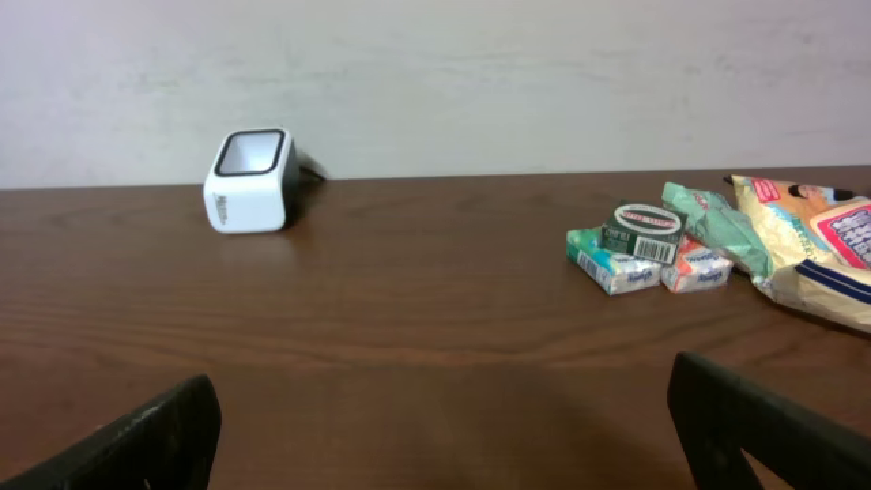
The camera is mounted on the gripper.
1. Estimate how much forward motion is left before the fingertips come level with the dark green box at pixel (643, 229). I need it in millimetres.
274
2. find the forward offset of the pale green packet at pixel (717, 223) from the fingertips along the approach axis
I need it in millimetres.
297
3. From the jaws, how far left or right is the snack bag at pixel (781, 204)? I need it in millimetres. Positive means left.
-318
4. Tell me the sideways distance I'd have to cover to line up with the dark green box. I need it in millimetres. Use signs: + is left.
-178
